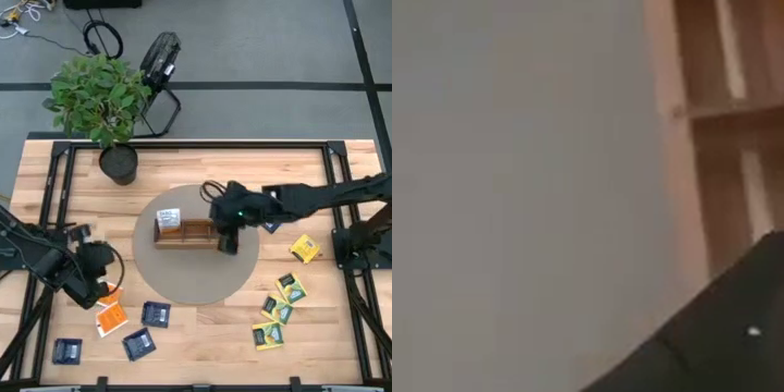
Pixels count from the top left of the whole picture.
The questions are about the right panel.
The camera's distance to point column 662, row 69 comes out to 23.5 centimetres.
In the real scene, point column 631, row 219 and point column 662, row 69 are separated by 6.2 centimetres, point to point.
Relative to point column 732, row 375, point column 481, row 229 is further back by 22.0 centimetres.
The image puts point column 649, row 121 at a depth of 28.7 centimetres.
The range from the camera to point column 631, row 219 is 27.8 centimetres.
The image puts point column 418, row 106 at a depth of 30.3 centimetres.
